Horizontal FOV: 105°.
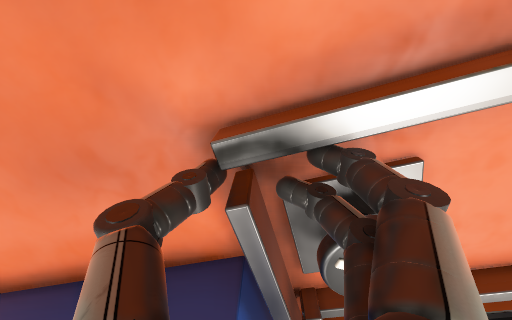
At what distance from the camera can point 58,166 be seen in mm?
159

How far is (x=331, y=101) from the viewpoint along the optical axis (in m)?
0.12

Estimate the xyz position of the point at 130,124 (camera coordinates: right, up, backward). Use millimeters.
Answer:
(-89, 25, -140)

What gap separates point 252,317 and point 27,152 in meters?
0.23

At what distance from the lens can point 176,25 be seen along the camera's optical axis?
113mm

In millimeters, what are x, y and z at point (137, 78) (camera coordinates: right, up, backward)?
(-76, 52, -127)

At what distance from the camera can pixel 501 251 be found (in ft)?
0.57

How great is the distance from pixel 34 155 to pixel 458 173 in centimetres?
32.2

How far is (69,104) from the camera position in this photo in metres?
0.14

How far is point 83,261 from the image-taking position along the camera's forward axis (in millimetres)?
209

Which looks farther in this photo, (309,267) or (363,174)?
(309,267)

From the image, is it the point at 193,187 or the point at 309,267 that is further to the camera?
the point at 309,267

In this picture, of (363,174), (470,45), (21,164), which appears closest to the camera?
(363,174)

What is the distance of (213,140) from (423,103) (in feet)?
0.36

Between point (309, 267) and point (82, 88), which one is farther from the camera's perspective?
point (309, 267)

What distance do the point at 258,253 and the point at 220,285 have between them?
0.240 feet

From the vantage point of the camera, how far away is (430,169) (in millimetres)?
144

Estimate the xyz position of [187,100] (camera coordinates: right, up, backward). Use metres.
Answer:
(-0.045, 0.039, -0.131)

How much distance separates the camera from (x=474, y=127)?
0.13 metres

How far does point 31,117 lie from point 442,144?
11.37 inches

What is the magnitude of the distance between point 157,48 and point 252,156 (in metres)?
0.09

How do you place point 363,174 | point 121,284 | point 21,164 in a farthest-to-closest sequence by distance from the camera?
point 21,164, point 363,174, point 121,284

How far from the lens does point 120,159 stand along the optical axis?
153 mm
